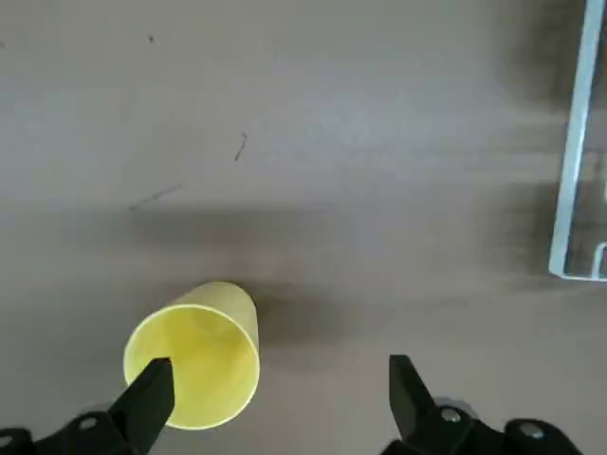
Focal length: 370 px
Which side of the fingers is the yellow IKEA cup at (205, 329) on, and how far over, in inches? Return JSON. Use signs: + is left.
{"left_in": 2.7}
Going 11 inches along the direction the fingers point: short of the yellow IKEA cup at (205, 329) still? Return JSON.
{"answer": false}
